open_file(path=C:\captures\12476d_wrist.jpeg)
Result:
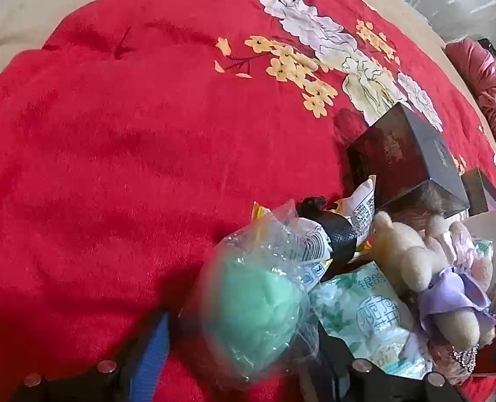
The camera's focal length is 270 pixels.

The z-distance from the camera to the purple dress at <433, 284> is 10.3 centimetres.
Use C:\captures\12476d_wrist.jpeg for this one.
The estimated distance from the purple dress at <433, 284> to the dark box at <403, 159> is 9.3 centimetres.
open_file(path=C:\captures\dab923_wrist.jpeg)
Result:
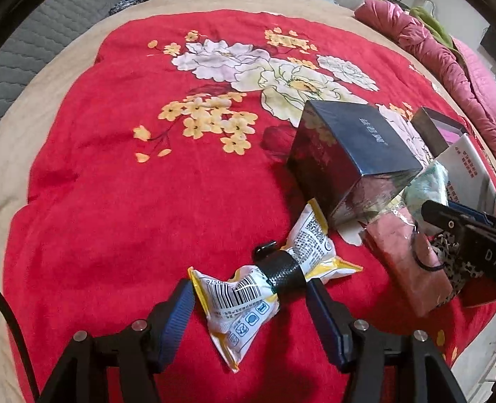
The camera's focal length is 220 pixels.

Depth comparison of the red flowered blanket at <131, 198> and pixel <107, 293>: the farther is the red flowered blanket at <131, 198>.
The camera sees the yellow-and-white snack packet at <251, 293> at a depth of 9.6 centimetres.
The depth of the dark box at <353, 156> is 11.4 centimetres.
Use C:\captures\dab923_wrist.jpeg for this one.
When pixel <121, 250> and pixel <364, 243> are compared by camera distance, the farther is pixel <364, 243>.
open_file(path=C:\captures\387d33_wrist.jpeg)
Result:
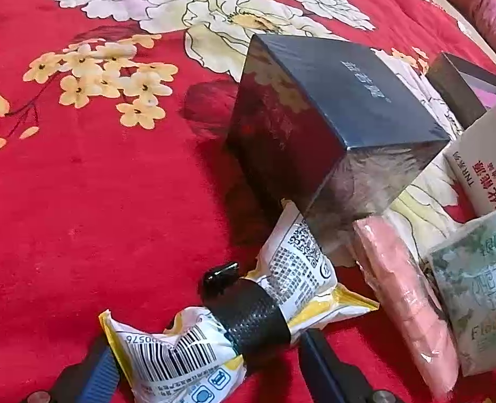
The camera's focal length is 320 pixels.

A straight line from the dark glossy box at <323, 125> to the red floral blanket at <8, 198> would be 13.3 centimetres long.
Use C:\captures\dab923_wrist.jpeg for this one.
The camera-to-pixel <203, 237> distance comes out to 13.7 centimetres.
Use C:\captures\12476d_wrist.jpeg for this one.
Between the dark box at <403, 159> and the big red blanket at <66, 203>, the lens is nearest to the big red blanket.
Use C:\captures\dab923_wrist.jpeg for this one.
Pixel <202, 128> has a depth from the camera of 18.3 centimetres.
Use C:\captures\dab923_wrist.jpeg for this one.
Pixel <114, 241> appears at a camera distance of 12.4 centimetres.
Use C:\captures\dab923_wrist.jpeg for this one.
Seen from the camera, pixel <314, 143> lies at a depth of 14.6 centimetres.
